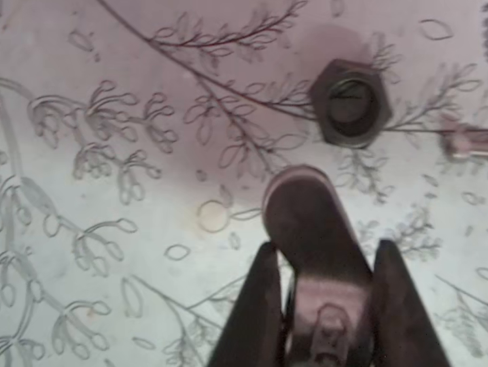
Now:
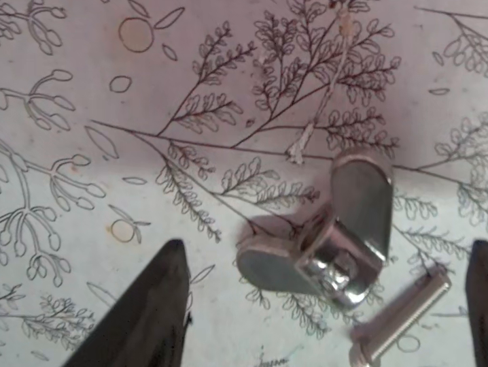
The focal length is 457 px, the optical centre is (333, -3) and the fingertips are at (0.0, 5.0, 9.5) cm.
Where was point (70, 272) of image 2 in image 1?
out of view
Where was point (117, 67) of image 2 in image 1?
[182, 237]
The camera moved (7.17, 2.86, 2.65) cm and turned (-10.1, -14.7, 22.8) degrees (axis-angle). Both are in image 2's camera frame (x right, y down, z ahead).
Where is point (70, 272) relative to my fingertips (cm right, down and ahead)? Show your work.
Same point in image 1: out of view, so can't triangulate
Depth ≈ 13.5 cm
Right of the camera ≈ -7.8 cm
Down from the camera ≈ 7.5 cm
Offset = (right, down, depth) − fingertips = (-7.8, 7.5, 13.5) − (0.0, 5.0, 9.5) = (-7.8, 2.5, 4.0) cm
If I closed now, would that point be between the fingertips? no
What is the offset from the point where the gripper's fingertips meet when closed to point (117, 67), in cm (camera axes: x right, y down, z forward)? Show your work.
Same point in image 1: (182, 237)
Lens distortion: small
With the camera's turn undone = (182, 237) rotated by (10.1, 14.7, -22.8) degrees = (386, 152)
Parallax in x = 386 − 117 = 269 px
Pixels from centre = 386 − 333 = 53 px
Depth = (focal length × move right − pixels from centre × move ahead) ÷ parallax = (457 × 7.17 − 53 × 2.65) ÷ 269 = (3276.69 − 140.45) ÷ 269 = 3136.24 ÷ 269 = 11.7 cm
Right of the camera = (x − centre x) × depth ÷ focal length = (117 − 333) × 11.7 ÷ 457 = -5.5 cm
Down from the camera = (y − centre y) × depth ÷ focal length = (67 − (-3)) × 11.7 ÷ 457 = 1.8 cm
Offset = (right, down, depth) − fingertips = (-5.5, 1.8, 11.7) − (0.0, 5.0, 9.5) = (-5.5, -3.2, 2.2) cm
If I closed now, would that point be between the fingertips? no
